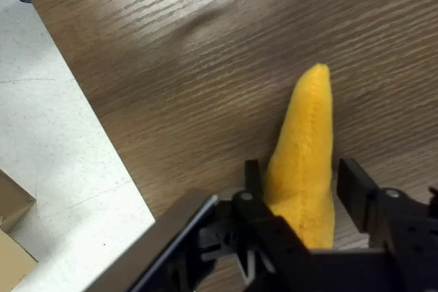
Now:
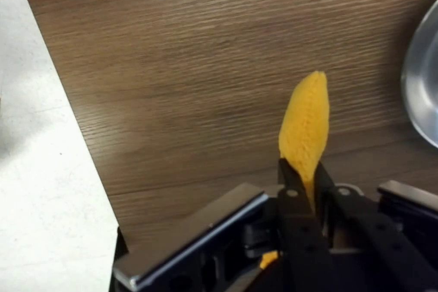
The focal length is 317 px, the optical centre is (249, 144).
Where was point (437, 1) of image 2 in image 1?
out of view
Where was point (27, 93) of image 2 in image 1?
[62, 189]
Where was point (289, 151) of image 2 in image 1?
moved
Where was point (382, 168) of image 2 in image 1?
out of view
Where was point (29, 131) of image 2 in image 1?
[69, 227]
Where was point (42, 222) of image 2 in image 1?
out of view
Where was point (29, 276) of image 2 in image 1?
out of view
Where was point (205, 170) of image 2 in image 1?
hidden
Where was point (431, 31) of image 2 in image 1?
out of view
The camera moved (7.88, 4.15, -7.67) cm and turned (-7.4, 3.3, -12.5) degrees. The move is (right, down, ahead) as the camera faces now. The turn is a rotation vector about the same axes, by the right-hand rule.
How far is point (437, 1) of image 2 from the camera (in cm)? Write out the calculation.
Same point in image 1: out of view, so can't triangulate
Estimated depth ≈ 20.7 cm
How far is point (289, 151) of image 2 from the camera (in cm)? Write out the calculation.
Same point in image 1: it moved, so can't triangulate
Estimated depth ≈ 15.5 cm
